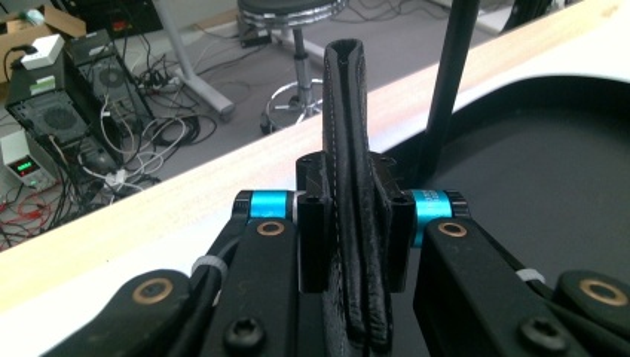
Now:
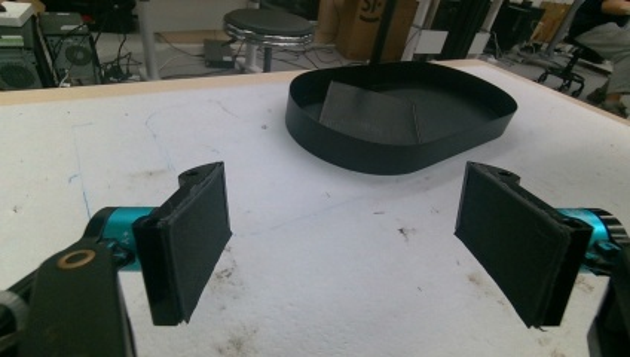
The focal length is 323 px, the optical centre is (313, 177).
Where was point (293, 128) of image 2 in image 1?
out of view
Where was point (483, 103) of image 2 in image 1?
out of view
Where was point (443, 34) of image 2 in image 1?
out of view
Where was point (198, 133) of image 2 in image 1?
out of view
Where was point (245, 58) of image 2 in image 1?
[281, 30]
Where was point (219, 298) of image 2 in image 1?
out of view
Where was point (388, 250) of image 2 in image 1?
out of view
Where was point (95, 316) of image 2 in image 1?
on the gripper
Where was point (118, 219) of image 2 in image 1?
on the gripper
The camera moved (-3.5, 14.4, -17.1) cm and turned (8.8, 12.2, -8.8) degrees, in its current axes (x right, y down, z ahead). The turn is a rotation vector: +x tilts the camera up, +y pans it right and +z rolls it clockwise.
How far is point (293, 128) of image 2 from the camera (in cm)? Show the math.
Same point in image 1: out of view, so can't triangulate
Depth ≈ 28.1 cm
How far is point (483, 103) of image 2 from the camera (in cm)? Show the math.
Same point in image 1: out of view, so can't triangulate
Depth ≈ 41.6 cm
